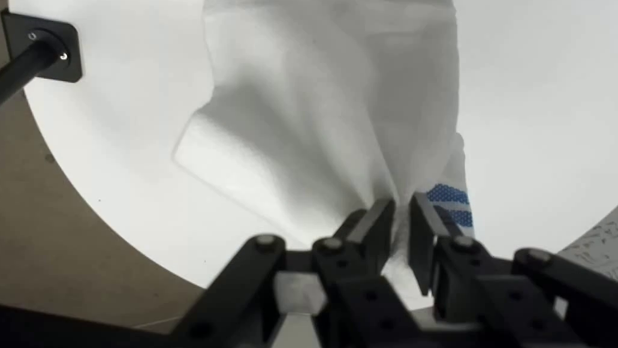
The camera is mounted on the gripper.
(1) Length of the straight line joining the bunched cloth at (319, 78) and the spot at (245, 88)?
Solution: 3.1 centimeters.
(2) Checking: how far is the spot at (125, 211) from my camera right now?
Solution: 72.5 centimeters.
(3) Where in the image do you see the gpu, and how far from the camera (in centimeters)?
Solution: No gpu in this image.
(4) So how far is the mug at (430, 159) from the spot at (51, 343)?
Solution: Not in frame.
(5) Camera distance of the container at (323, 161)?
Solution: Not found.
